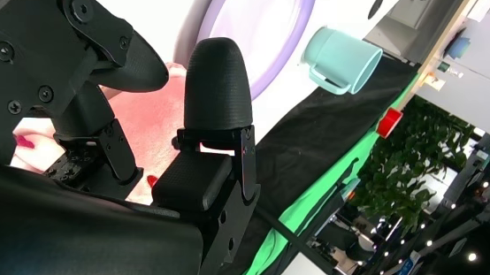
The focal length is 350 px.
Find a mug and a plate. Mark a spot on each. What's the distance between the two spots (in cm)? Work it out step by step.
Mug: pixel (338, 58), depth ≈ 51.1 cm
Plate: pixel (267, 4), depth ≈ 36.7 cm
Difference in the image plane ≈ 12.9 cm
Depth difference = 51.1 - 36.7 = 14.4 cm
Distance = √(difference in the image plane² + depth difference²) = √(12.9² + 14.4²) = 19.3 cm
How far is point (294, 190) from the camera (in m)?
0.894
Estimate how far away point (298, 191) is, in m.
0.893
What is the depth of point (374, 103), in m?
0.988
